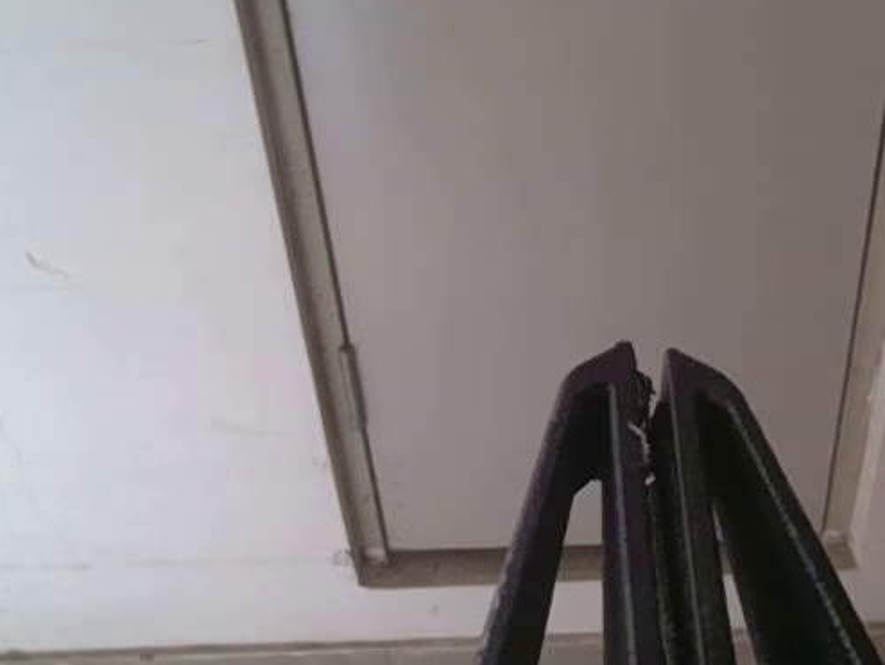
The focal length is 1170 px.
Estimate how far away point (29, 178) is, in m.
1.02
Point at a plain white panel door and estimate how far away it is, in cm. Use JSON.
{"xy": [577, 140], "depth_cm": 102.9}
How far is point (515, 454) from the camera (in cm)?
126.8
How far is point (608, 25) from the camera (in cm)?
96.2
